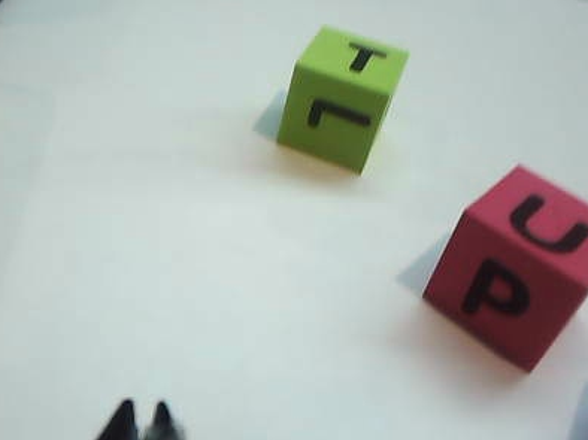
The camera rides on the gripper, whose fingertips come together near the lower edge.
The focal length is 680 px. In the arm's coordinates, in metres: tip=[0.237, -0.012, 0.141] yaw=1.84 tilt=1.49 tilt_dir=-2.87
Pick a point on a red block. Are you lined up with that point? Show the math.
Red block: pixel (524, 267)
Spot straight below the gripper: below the picture
Error right in the picture ≈ 0.135 m
Error up in the picture ≈ 0.135 m
Picture right, in the arm's axes = (cos(yaw), sin(yaw)) = (cos(1.84), sin(1.84)) = (-0.266, 0.964)
Picture up, in the arm's axes = (-sin(yaw), cos(yaw)) = (-0.964, -0.266)
Move = error right × picture right + error up × picture up = 0.135 × (-0.266, 0.964) + 0.135 × (-0.964, -0.266) = (-0.166, 0.094) m
Goal = tip + move = (0.237, -0.012) + (-0.166, 0.094) = (0.071, 0.082) m
Distance to move = √((-0.166)² + 0.094²) = 0.191 m
Lined up (within 0.02 m)? 0.191 ≥ 0.02, so no
